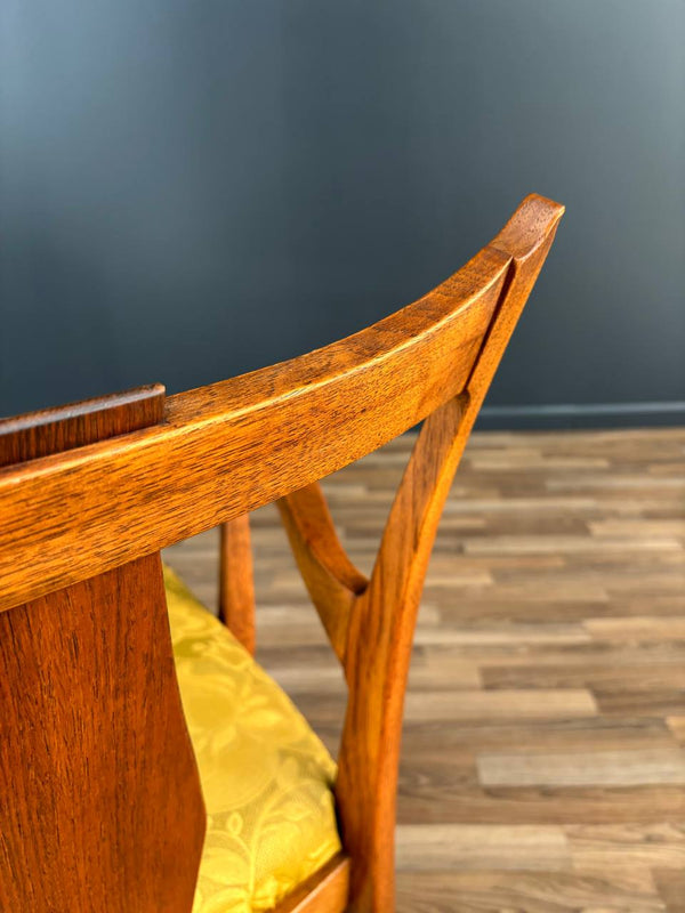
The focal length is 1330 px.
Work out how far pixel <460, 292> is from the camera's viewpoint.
Approx. 92.3 centimeters.
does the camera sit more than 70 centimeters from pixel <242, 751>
Yes.
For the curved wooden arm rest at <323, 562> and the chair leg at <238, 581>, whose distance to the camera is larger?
The chair leg.
